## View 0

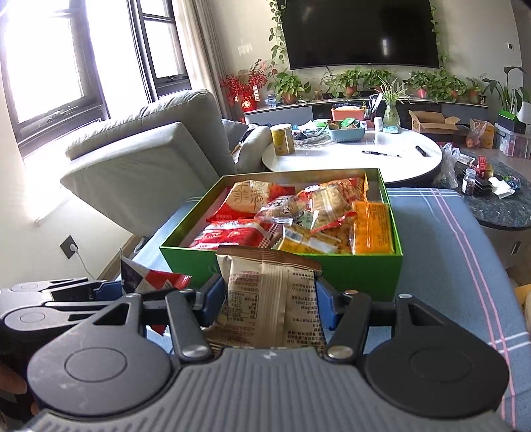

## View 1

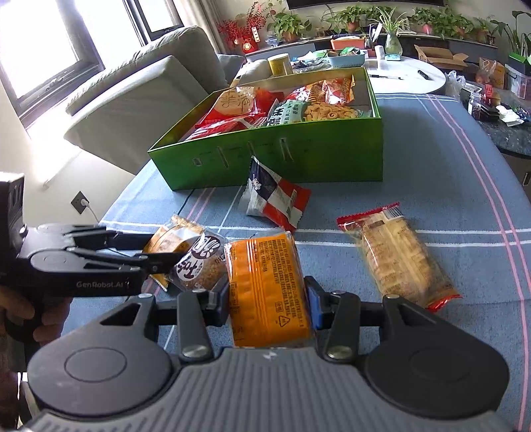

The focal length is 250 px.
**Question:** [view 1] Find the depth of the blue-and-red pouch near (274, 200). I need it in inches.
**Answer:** ~8.3 inches

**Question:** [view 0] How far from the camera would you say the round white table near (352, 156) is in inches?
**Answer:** ~33.2 inches

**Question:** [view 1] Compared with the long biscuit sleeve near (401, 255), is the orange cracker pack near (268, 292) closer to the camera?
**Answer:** yes

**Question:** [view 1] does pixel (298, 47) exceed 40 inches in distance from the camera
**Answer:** yes

